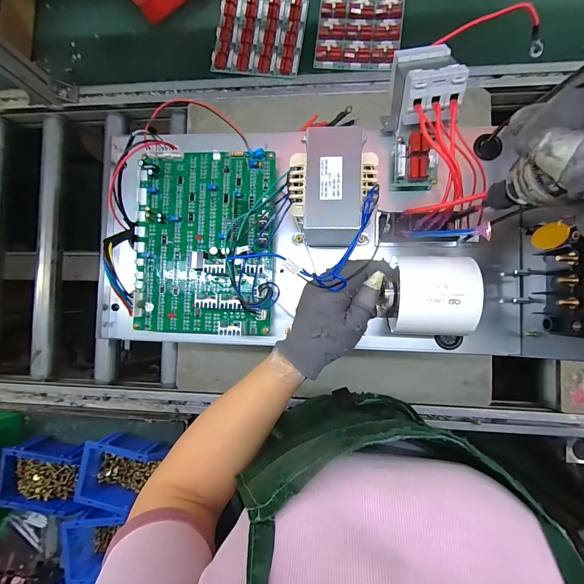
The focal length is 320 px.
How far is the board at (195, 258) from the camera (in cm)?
36.0
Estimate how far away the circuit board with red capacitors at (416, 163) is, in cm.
35.0
